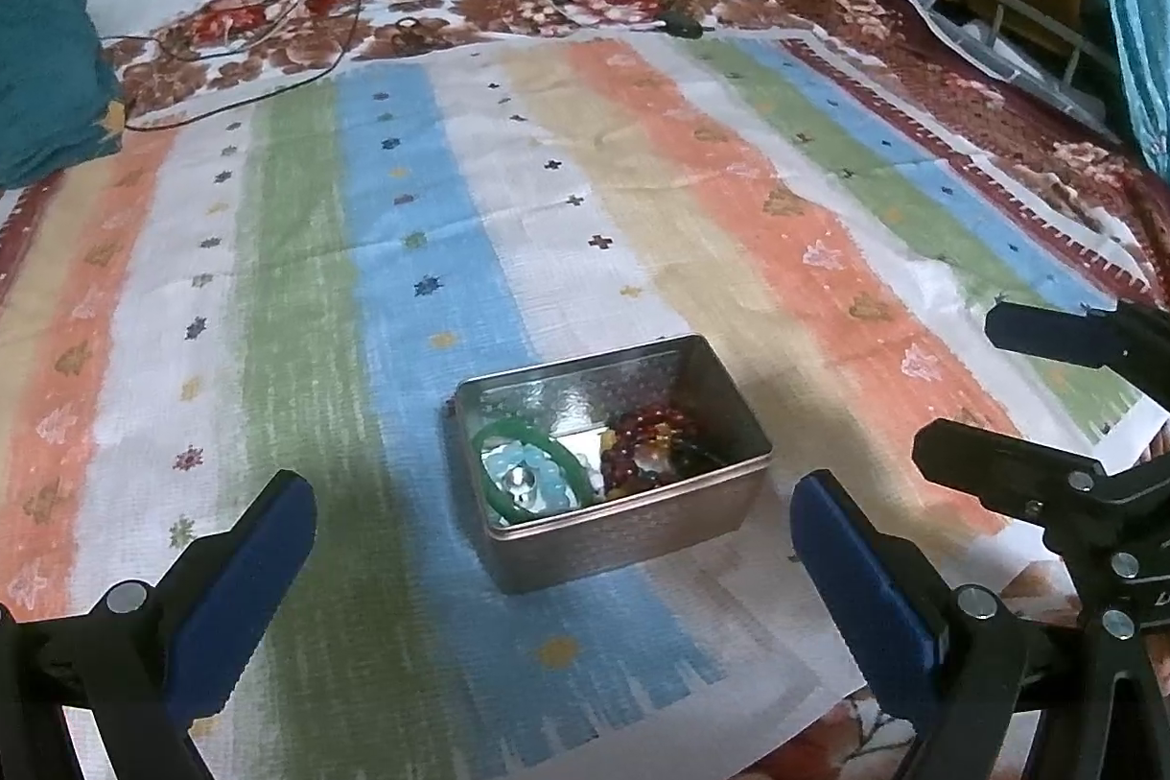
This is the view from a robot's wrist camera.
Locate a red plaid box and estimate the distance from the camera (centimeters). The camera can't see the red plaid box from here.
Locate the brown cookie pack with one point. This image doesn't seem to have a brown cookie pack in it.
